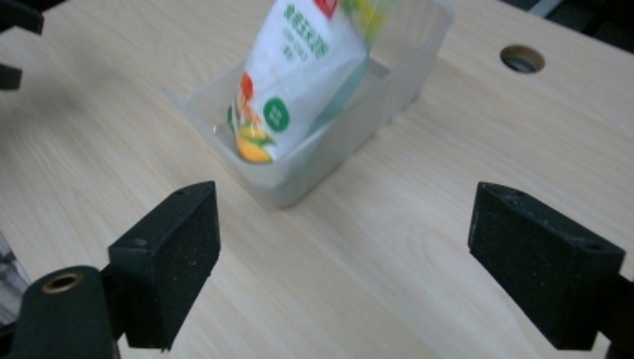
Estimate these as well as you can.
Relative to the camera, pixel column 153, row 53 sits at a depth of 0.41 meters.
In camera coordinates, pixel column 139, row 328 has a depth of 0.07 meters.
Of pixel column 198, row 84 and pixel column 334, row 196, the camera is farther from pixel column 198, row 84.
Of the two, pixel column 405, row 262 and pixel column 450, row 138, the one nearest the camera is pixel column 405, row 262.
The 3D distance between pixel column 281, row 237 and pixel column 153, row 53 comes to 0.30 meters.
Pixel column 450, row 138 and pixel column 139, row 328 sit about 0.32 meters from each other.
